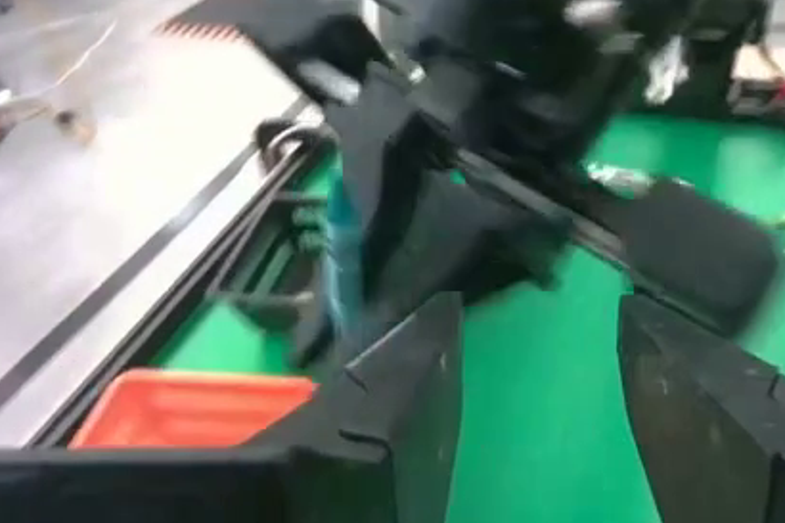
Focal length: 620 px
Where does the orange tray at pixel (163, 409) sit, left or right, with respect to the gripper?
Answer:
Left.
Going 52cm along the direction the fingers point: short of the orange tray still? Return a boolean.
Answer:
false
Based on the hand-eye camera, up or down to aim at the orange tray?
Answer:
Move down in the image.
